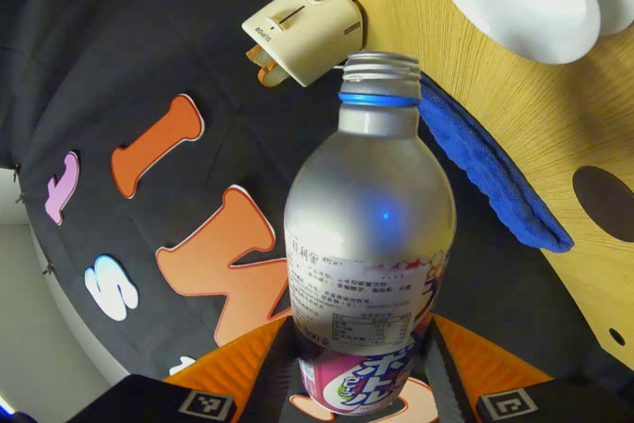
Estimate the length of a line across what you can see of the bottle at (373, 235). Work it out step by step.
Physical span ≈ 5.5 cm
Edges: (284, 212), (448, 254)
Apparent span = sqrt((448 - 284)^2 + (254 - 212)^2) = 169 px
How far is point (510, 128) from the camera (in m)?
0.282
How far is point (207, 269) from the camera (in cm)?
53.3
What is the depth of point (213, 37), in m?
0.526
